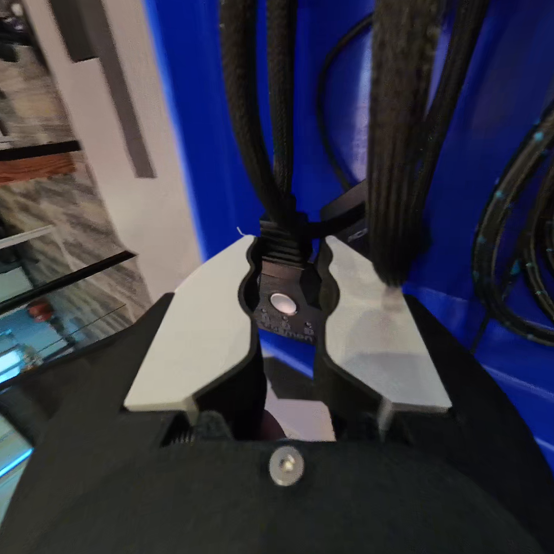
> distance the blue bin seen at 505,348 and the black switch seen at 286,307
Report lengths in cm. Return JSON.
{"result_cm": 12.7}
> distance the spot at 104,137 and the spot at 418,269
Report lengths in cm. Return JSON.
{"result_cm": 42.1}
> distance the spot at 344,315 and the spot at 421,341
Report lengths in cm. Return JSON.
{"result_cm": 2.1}
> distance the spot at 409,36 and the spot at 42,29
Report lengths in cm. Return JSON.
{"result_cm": 51.8}
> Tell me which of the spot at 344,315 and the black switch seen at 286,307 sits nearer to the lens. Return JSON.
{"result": "spot at 344,315"}
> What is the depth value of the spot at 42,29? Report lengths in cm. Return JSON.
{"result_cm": 35.7}
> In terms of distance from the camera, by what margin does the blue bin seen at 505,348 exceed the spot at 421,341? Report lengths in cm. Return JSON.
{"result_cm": 8.2}
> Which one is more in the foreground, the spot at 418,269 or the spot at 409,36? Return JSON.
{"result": "spot at 409,36"}
